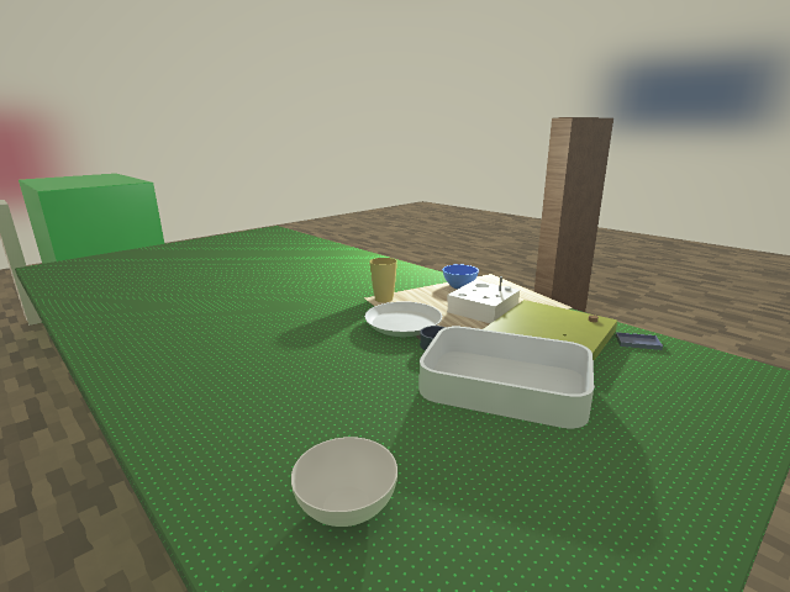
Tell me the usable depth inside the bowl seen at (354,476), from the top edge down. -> about 51 mm
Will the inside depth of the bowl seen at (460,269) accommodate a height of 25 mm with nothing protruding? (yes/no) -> yes
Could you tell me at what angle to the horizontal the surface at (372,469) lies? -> about 51°
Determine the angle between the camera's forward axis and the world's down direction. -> about 70°
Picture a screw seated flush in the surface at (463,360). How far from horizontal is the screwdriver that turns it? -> about 90°
